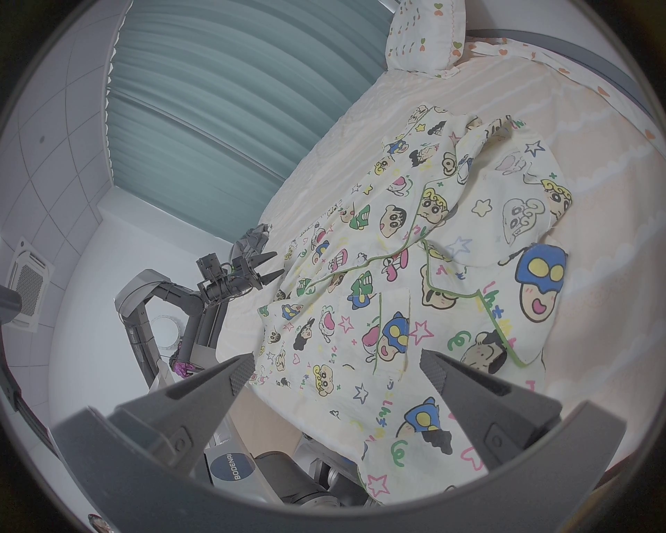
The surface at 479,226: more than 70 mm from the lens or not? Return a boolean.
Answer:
true
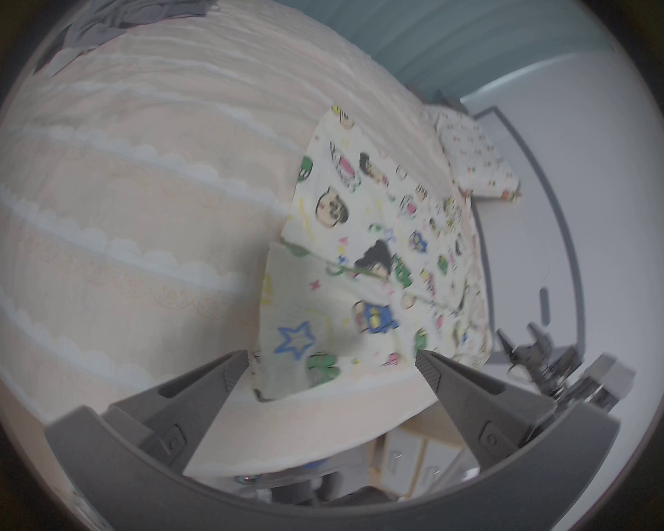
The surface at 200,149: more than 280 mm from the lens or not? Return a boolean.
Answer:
false
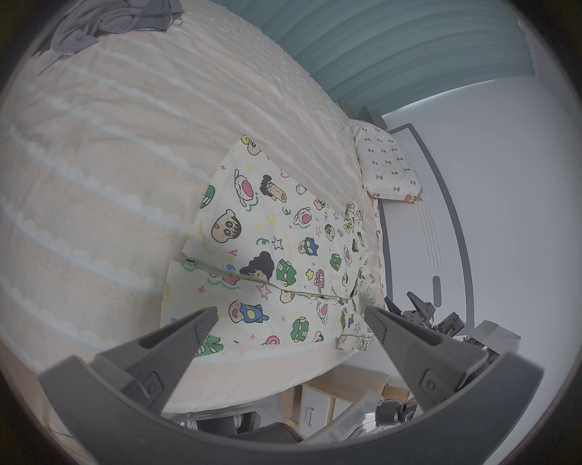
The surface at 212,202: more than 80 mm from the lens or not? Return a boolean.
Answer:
true
